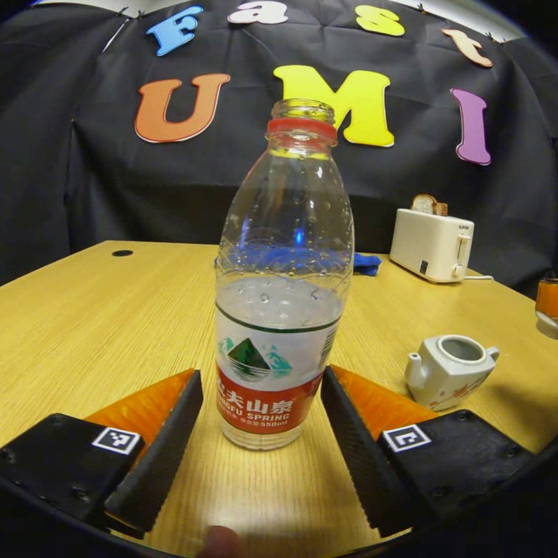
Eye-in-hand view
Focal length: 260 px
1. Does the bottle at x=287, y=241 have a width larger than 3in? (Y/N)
N
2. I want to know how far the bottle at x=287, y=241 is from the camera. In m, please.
approx. 0.094m
